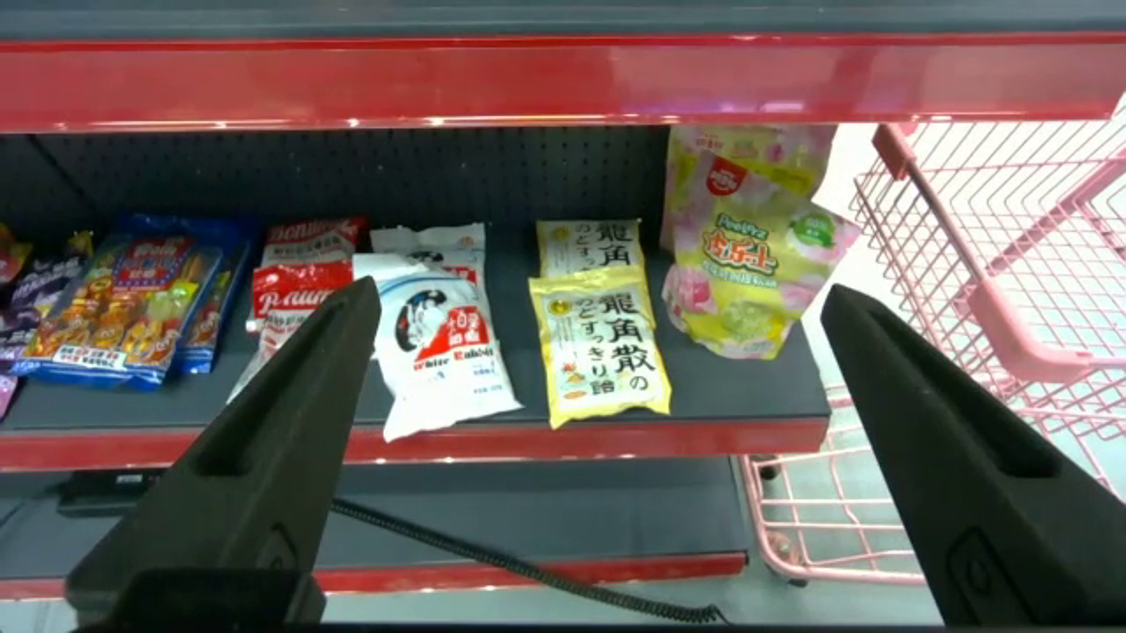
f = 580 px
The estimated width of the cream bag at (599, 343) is 12 centimeters.
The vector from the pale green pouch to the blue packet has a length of 66 centimeters.
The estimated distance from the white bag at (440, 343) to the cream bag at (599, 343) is 17 centimeters.
